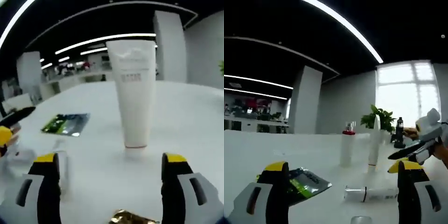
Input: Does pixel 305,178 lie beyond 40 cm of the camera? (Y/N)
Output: N.
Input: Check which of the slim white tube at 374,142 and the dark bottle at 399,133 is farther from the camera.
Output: The dark bottle.
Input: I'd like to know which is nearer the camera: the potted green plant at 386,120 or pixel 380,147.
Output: Pixel 380,147.
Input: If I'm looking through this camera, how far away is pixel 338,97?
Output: 337.4 cm.
